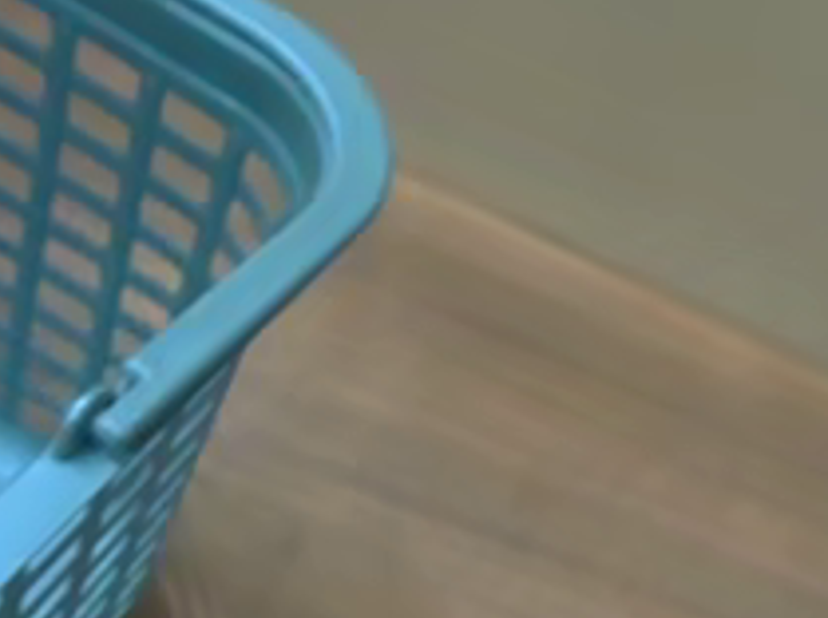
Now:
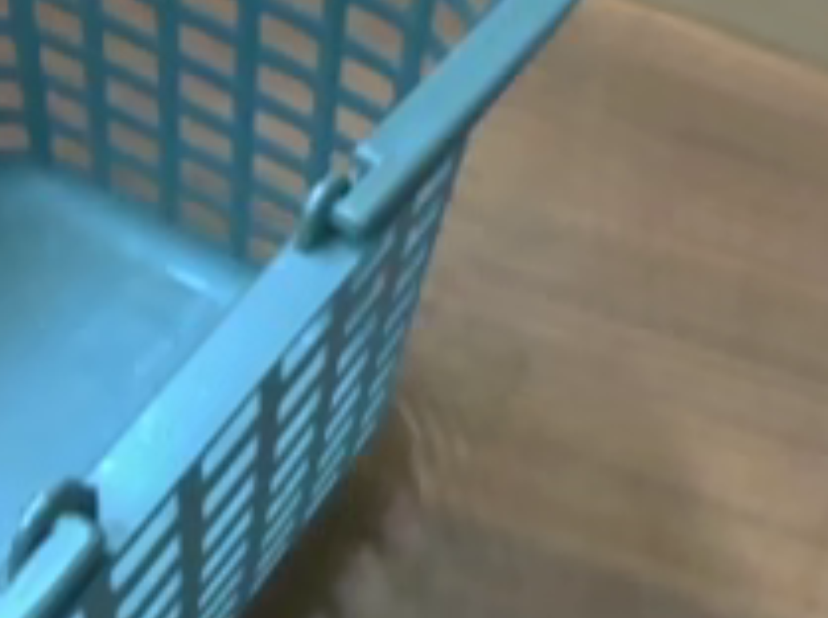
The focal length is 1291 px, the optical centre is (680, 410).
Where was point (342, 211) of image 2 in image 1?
[104, 423]
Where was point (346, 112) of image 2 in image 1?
[133, 294]
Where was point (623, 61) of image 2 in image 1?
[426, 250]
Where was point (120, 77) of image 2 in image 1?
out of view
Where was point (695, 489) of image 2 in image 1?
out of view
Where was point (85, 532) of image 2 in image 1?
out of view
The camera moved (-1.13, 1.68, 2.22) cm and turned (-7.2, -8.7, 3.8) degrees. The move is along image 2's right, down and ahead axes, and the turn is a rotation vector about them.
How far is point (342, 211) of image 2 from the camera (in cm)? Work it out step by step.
Same point in image 1: (104, 423)
Lens distortion: small
With the camera's turn undone = (104, 423) rotated by (7.2, 8.7, -3.8) degrees = (320, 294)
Parallax in y = 294 - 211 = 83 px
Pixels from centre = 294 - 410 = -116 px
Depth = (focal length * move down - pixels from centre * move ahead) / parallax = (1291 * 1.68 - (-116) * 2.22) / 83 = (2168.88 - (-257.52)) / 83 = 2426.4 / 83 = 29.2 cm
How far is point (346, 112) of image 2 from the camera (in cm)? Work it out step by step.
Same point in image 1: (133, 294)
Lens distortion: small
With the camera's turn undone = (133, 294) rotated by (7.2, 8.7, -3.8) degrees = (333, 167)
Parallax in y = 167 - 112 = 55 px
Pixels from centre = 167 - 410 = -243 px
Depth = (focal length * move down - pixels from centre * move ahead) / parallax = (1291 * 1.68 - (-243) * 2.22) / 55 = (2168.88 - (-539.46)) / 55 = 2708.34 / 55 = 49.2 cm
